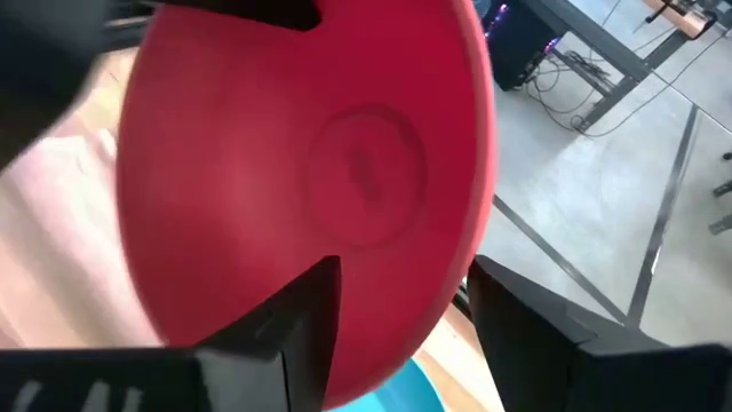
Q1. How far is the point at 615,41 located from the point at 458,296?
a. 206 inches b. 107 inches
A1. b.

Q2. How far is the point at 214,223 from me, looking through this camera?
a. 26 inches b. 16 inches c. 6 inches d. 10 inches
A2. c.

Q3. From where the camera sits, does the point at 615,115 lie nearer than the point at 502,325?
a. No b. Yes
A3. a.

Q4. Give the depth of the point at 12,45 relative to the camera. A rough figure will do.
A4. 2 inches

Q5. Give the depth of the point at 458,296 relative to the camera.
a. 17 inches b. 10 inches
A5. a.

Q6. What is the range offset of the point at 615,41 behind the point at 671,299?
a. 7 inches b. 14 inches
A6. b.

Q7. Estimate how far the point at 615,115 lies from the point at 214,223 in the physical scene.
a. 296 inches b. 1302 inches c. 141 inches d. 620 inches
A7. c.

